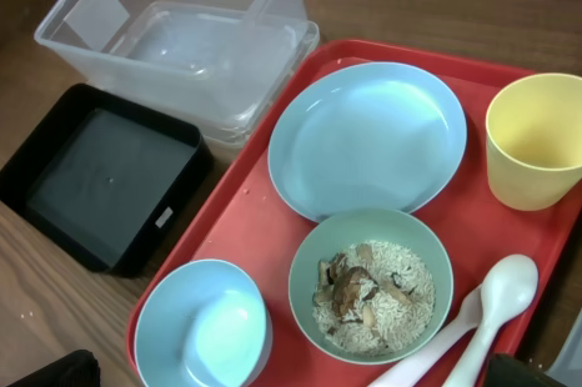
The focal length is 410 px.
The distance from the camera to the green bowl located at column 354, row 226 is 33.5 centimetres.
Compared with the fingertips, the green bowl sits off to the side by 5.1 centimetres to the right.
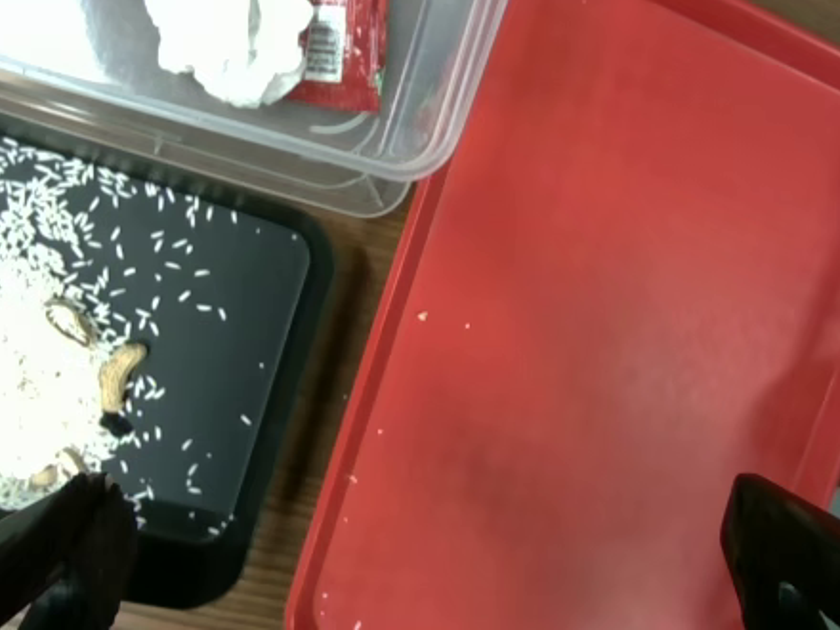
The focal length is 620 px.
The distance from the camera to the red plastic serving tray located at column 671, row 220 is 34.3 centimetres.
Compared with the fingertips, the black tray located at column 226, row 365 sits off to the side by 9.8 centimetres to the left.
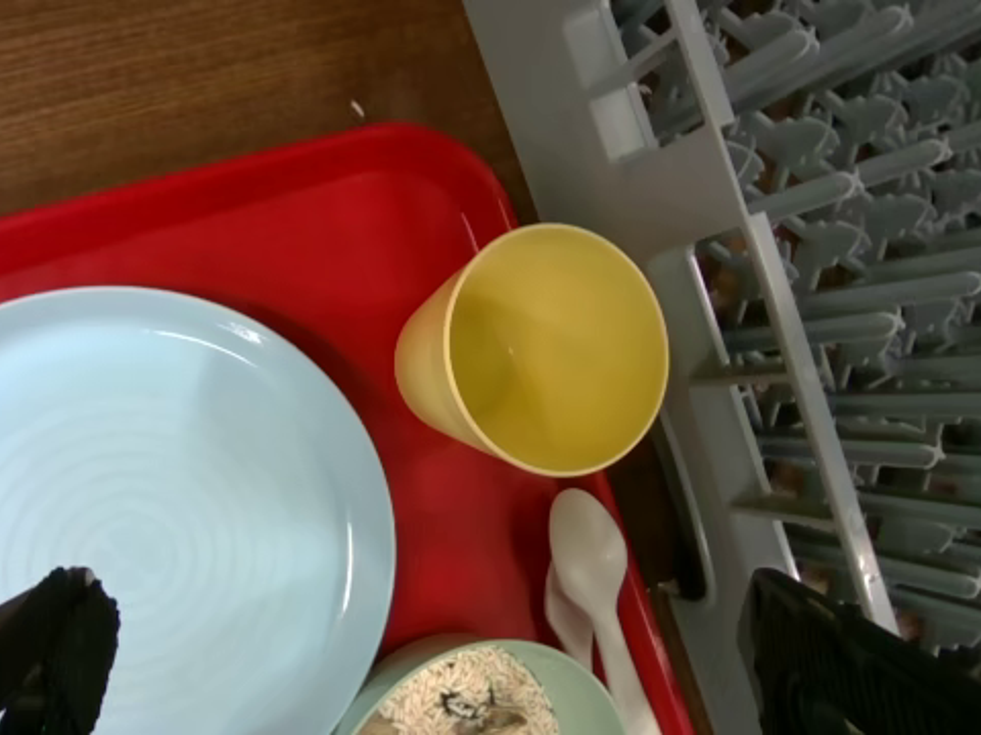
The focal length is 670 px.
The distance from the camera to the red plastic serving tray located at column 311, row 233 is 26.0 centimetres.
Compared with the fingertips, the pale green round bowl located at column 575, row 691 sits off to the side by 5.8 centimetres to the right.
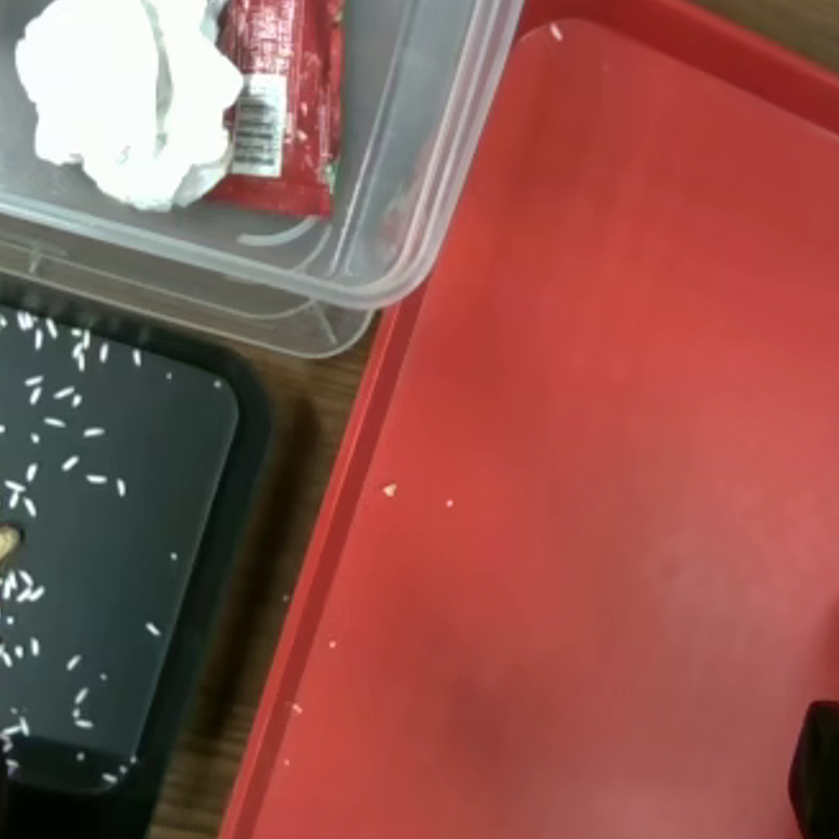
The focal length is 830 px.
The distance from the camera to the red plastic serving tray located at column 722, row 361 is 34.3 centimetres.
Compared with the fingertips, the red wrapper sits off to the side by 3.9 centimetres to the left.
